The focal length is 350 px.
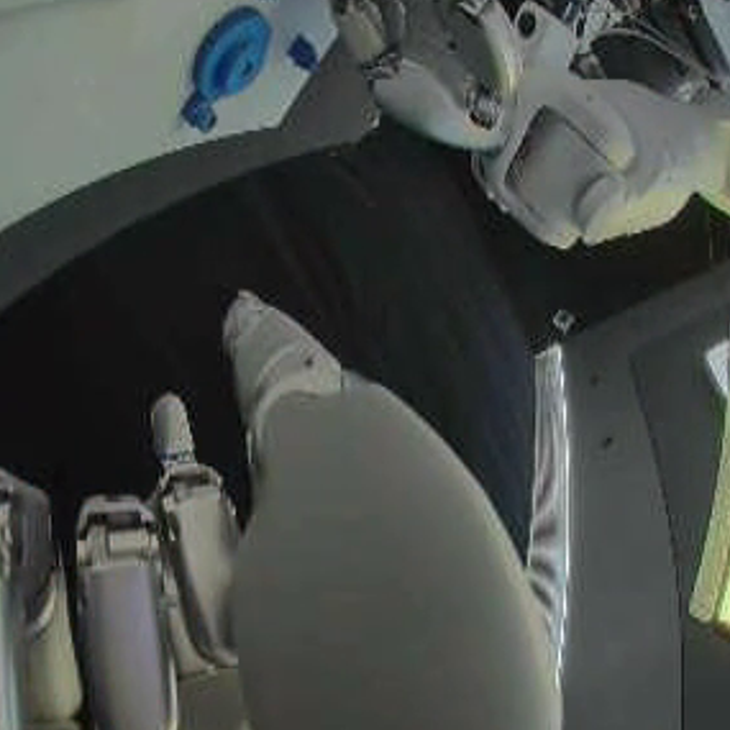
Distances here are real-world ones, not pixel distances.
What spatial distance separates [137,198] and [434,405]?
104.4 cm

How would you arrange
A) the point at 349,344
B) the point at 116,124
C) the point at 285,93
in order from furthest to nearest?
the point at 349,344, the point at 285,93, the point at 116,124

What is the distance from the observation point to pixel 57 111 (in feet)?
0.382

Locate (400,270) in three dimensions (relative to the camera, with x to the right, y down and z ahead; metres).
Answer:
(0.133, -0.273, 1.269)

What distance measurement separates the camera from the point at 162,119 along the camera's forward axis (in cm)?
19.9

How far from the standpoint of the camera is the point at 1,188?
0.109 meters

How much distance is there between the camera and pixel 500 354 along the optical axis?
6.187 feet

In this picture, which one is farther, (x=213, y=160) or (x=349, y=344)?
(x=349, y=344)

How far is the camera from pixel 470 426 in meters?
1.361

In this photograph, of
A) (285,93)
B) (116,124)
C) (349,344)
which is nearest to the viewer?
(116,124)

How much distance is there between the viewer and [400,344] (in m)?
1.124

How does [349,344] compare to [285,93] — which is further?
[349,344]

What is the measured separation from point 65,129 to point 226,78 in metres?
0.107

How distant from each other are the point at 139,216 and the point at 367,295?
81.3 centimetres

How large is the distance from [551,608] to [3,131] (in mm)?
1946

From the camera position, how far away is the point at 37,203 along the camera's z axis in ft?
0.462

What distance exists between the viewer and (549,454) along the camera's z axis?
196.1cm

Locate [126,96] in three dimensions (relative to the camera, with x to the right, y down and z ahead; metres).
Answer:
(-0.125, -0.136, 0.155)

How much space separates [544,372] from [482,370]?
109.7 centimetres

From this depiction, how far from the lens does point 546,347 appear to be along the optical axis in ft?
8.547

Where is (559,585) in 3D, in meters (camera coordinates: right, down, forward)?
(1.008, 0.781, 1.462)

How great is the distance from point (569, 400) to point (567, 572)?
3.189ft
